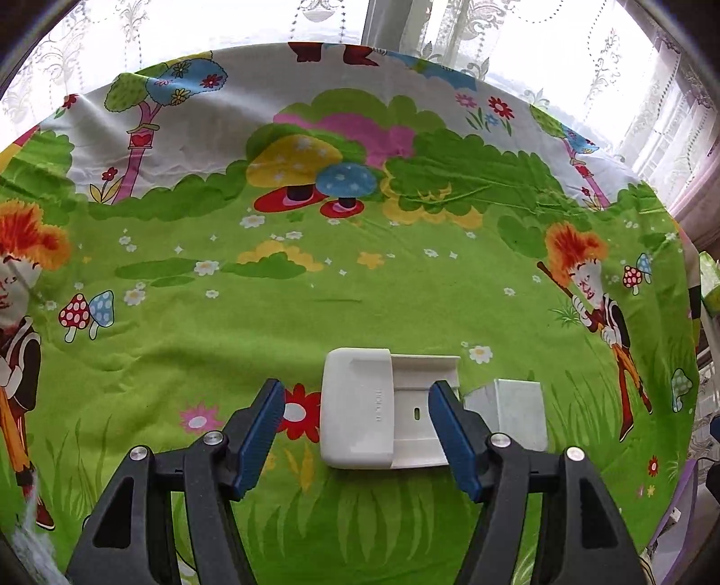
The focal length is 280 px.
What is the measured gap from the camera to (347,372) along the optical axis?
13.3 cm

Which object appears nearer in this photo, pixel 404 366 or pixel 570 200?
pixel 404 366

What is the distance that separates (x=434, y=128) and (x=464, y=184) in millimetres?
75

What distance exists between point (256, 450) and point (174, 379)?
0.320ft

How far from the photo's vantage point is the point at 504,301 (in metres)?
0.207

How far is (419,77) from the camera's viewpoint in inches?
9.39

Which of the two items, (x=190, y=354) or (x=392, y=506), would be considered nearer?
(x=392, y=506)

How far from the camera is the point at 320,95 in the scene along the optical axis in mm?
226

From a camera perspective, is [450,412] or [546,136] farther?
[546,136]

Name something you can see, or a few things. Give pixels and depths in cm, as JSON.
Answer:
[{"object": "white slide-open box", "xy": [360, 405], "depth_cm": 12.6}, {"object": "small silvery box", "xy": [517, 413], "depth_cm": 12.1}, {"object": "green cartoon-print cloth", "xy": [360, 306], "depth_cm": 18.5}]

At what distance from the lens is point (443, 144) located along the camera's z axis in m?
0.256

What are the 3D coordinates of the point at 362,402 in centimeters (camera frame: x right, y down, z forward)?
(0.3, 4.3, 12.7)

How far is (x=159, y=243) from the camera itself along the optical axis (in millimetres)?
183

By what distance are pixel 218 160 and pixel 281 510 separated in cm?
28.1

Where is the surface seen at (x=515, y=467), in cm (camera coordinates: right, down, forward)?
(4.3, 4.2, 5.7)

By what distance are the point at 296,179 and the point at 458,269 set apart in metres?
0.163

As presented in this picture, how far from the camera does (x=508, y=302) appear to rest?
0.207 m

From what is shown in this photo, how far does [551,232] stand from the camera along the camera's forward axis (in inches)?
10.27
